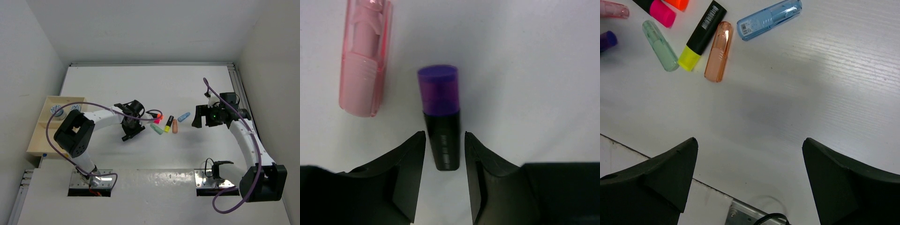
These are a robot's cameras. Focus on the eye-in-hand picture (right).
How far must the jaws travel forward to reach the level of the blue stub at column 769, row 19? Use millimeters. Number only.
157
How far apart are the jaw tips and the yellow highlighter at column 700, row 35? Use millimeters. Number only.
187
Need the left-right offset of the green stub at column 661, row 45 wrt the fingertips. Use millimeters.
left by 139
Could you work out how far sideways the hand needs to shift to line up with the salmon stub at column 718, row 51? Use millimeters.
left by 44
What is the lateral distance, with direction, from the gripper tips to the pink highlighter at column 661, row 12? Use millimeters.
left by 130
